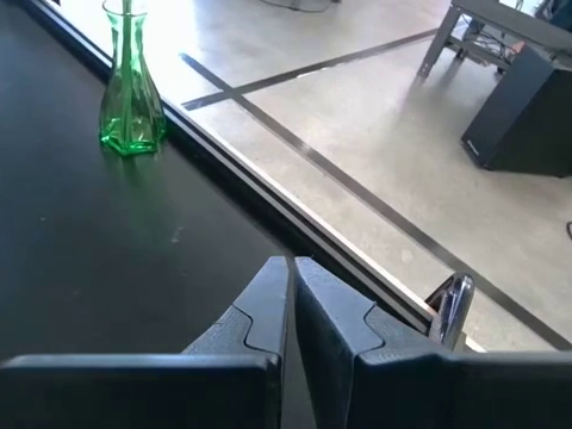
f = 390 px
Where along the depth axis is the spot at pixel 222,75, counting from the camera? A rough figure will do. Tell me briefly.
The camera sees the spot at pixel 222,75 at a depth of 212 cm.
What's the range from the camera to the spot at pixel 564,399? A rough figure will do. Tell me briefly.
The camera is separated from the spot at pixel 564,399 by 4 cm.
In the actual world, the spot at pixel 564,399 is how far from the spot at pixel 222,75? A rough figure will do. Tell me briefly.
Between the spot at pixel 564,399 and the spot at pixel 222,75, the distance is 226 cm.
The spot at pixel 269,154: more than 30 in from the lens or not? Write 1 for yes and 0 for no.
1
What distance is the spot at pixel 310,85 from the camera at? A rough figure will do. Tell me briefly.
From where the picture was taken, the spot at pixel 310,85 is about 225 cm away.
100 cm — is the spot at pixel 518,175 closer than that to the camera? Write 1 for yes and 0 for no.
0
